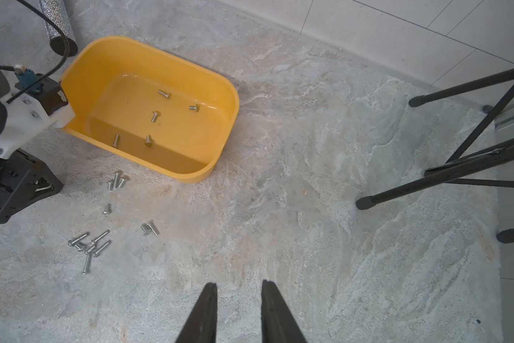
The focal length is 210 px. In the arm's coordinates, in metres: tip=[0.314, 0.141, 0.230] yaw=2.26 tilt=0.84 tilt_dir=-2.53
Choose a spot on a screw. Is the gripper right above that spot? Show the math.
Screw: at (95, 253)
Spot straight below the gripper: (227, 270)
Offset right in the image ~ -0.184 m
Offset up in the image ~ 0.021 m
Image right, in the arm's axes = (cos(yaw), sin(yaw)) = (cos(2.26), sin(2.26)) = (-0.636, 0.772)
Image up, in the arm's axes = (-sin(yaw), cos(yaw)) = (-0.772, -0.636)
Move = offset right * image right + offset up * image up = -0.184 * (-0.636, 0.772) + 0.021 * (-0.772, -0.636) = (0.101, -0.155) m
Target = tip + move = (0.314, 0.141) + (0.101, -0.155) = (0.415, -0.014) m
Length of the move = sqrt(0.101**2 + (-0.155)**2) = 0.185 m
Lined up (within 0.02 m)? 0.185 >= 0.02, so no
